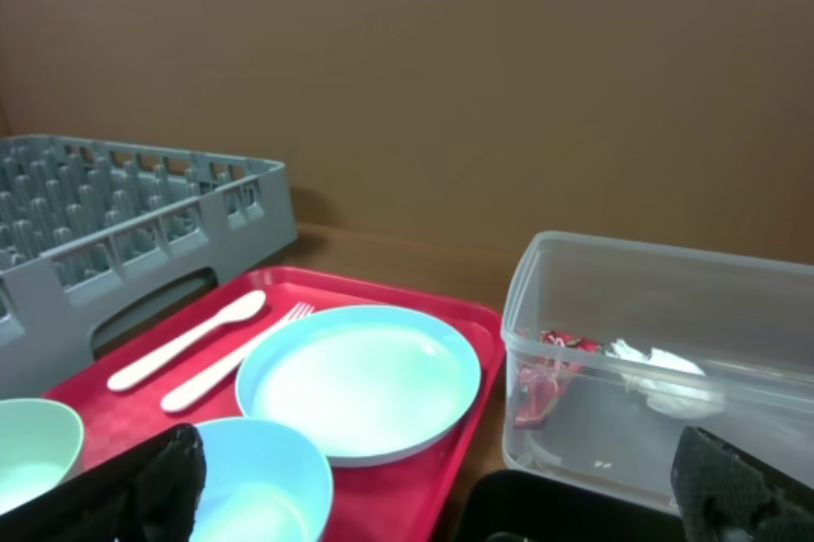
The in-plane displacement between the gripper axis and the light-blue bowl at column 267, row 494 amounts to 0.10 meters left and 0.17 meters down.
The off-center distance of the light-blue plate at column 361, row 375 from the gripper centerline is 0.06 meters left.
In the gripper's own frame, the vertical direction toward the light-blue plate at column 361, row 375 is down.
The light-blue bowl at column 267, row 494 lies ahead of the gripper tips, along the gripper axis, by 0.13 meters.
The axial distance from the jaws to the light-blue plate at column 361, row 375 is 0.25 meters.
